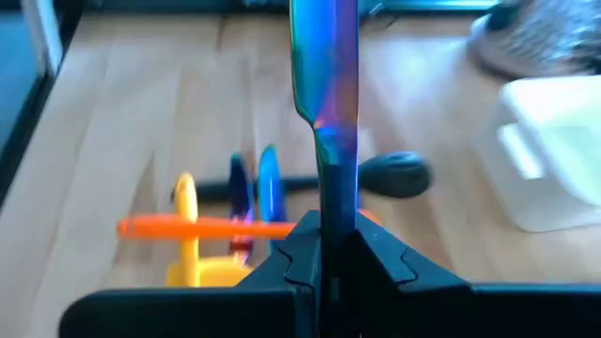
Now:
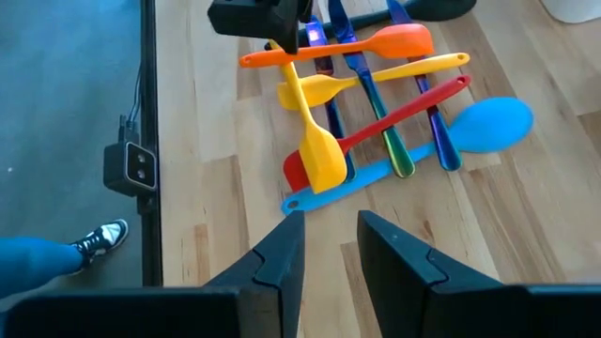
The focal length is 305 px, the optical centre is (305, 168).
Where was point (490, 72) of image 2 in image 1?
hidden
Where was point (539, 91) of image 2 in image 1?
hidden
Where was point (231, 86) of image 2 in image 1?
[110, 243]
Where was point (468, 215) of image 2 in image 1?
out of view
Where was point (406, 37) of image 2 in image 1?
hidden
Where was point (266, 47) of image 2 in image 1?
[174, 194]
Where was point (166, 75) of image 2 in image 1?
[21, 206]
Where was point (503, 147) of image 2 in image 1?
out of view
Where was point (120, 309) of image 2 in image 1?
on the gripper
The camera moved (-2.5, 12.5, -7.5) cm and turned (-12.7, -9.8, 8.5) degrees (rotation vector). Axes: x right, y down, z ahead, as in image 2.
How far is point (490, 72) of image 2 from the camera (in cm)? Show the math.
Same point in image 1: hidden, so can't triangulate
Depth ≈ 33.5 cm
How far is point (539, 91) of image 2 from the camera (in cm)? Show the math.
Same point in image 1: hidden, so can't triangulate
Depth ≈ 32.1 cm
